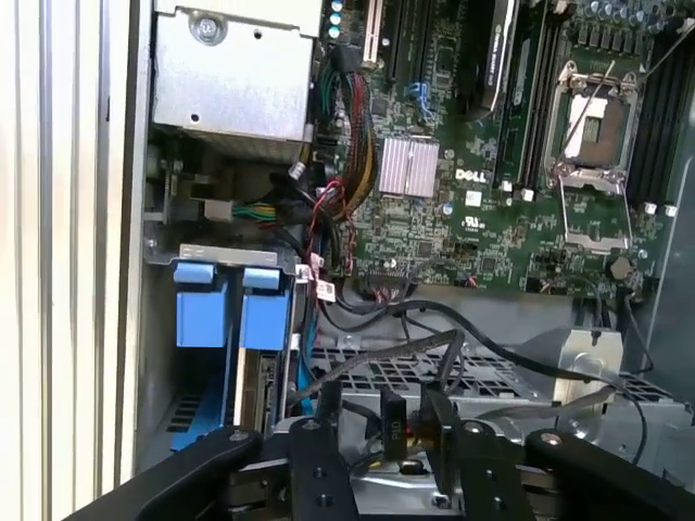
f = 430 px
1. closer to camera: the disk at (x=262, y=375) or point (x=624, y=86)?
The disk at (x=262, y=375) is the nearer one.
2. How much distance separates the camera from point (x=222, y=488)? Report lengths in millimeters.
About 100 mm.
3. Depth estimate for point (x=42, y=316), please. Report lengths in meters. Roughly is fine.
I'd estimate 0.33 m.
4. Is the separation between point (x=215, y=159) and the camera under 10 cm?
no
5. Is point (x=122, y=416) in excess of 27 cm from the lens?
no
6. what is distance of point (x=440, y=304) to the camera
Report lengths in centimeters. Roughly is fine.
The camera is 37 cm from point (x=440, y=304).
